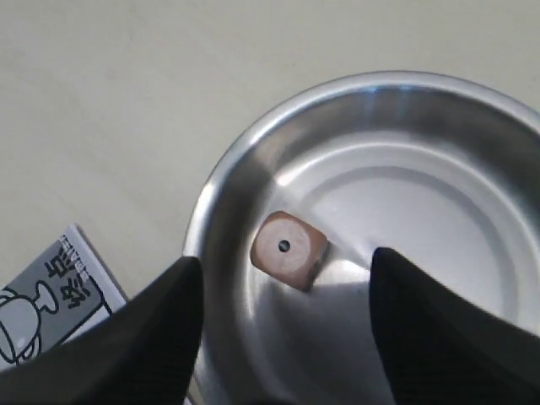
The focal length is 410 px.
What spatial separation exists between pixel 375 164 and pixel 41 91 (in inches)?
8.50

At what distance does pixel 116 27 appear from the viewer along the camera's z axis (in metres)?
0.28

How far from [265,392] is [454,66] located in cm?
19.0

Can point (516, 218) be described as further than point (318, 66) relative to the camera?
No

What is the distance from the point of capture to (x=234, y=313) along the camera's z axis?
0.20 metres

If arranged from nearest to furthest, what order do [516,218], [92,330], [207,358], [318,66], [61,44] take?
[92,330] < [207,358] < [516,218] < [318,66] < [61,44]

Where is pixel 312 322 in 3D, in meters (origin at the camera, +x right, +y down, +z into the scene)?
(0.021, 0.066, 0.202)

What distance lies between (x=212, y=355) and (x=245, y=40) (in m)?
0.18

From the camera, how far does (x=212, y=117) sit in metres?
0.24

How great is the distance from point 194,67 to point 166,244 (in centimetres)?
10.8

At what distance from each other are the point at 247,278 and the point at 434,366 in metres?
0.14

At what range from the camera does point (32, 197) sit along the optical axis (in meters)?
0.25

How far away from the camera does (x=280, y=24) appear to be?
0.25 metres

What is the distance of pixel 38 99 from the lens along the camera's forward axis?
0.889ft

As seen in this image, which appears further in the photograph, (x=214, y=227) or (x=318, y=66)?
(x=318, y=66)

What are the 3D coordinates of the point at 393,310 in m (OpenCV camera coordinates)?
(0.029, 0.029, 0.097)

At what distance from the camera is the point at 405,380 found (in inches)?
3.62

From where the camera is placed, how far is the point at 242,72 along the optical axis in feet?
0.82

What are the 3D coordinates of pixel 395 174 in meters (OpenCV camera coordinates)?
(0.064, -0.006, 0.211)

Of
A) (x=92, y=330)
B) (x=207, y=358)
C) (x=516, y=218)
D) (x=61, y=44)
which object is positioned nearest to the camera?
(x=92, y=330)

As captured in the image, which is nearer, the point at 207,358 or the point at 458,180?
the point at 207,358

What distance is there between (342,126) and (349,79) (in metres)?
0.03

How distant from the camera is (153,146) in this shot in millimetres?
247
